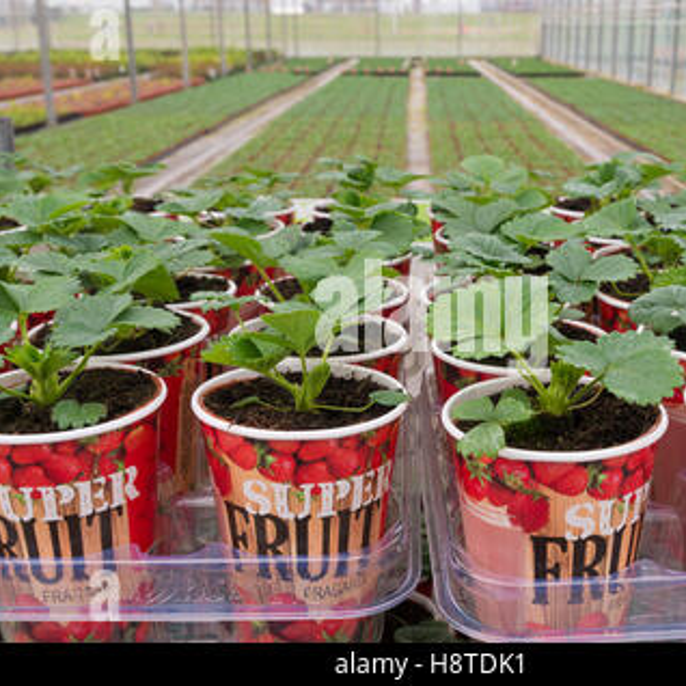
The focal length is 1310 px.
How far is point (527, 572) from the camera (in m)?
0.746
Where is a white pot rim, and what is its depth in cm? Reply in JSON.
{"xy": [549, 454], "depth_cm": 71.3}
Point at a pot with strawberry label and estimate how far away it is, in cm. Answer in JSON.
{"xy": [553, 523], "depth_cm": 73.2}
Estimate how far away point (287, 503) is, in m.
0.758
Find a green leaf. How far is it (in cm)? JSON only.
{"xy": [628, 365], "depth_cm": 72.1}
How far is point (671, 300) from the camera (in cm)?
82.8
